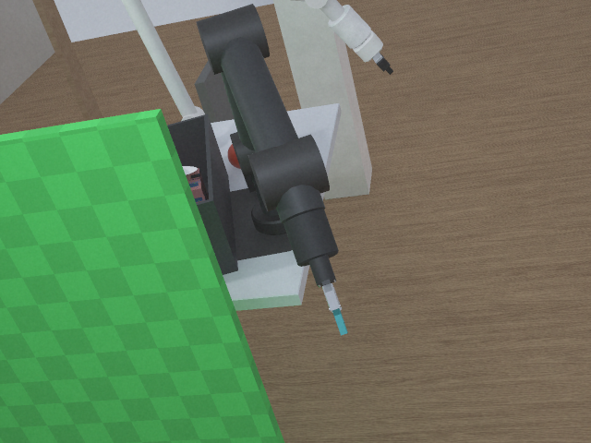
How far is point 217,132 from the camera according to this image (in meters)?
2.086

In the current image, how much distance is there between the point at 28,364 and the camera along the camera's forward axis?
1157 mm

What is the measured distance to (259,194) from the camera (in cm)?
158.8

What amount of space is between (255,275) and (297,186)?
0.407 meters

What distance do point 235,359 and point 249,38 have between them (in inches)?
20.81

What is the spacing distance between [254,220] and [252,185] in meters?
0.175

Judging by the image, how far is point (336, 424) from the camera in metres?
2.370

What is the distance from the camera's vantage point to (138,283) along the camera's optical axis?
1029 millimetres

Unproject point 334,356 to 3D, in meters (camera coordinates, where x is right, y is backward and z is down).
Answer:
(0.133, -2.615, 0.460)

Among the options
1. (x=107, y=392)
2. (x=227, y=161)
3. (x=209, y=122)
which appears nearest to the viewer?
(x=107, y=392)

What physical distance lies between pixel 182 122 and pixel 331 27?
40.4 cm

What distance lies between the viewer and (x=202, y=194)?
5.451 ft

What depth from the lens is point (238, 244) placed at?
1.610 metres

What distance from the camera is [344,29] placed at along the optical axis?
1730 millimetres

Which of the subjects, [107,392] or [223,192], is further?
[223,192]

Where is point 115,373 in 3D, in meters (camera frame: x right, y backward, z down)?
(-0.266, -1.140, 0.225)

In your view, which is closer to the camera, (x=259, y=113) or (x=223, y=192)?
(x=259, y=113)

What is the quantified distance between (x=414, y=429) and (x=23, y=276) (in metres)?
1.527

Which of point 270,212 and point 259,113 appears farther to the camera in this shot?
point 270,212

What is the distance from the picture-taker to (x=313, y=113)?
2043 mm

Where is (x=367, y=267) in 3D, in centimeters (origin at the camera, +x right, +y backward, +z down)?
(27.7, -297.8, 17.7)

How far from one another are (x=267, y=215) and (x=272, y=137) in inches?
17.96

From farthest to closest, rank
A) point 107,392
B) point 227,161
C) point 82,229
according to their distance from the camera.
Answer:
point 227,161 → point 107,392 → point 82,229
